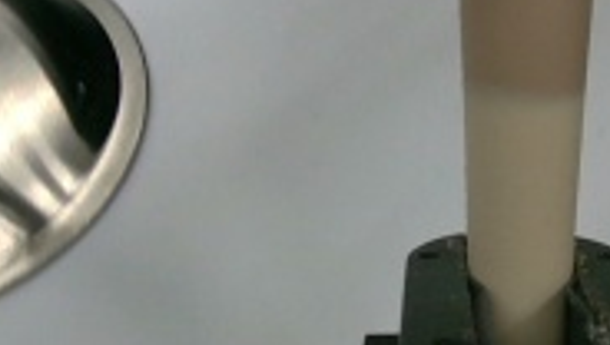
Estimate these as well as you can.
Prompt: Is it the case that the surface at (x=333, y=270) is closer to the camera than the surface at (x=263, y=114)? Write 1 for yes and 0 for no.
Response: 1

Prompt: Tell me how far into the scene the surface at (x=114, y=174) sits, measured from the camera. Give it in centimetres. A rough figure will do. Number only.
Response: 24

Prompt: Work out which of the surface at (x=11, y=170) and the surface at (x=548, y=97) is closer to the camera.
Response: surface at (x=548, y=97)

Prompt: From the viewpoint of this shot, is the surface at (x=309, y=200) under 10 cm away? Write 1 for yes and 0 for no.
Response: 0

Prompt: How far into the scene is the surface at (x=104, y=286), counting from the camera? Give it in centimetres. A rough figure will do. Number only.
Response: 22

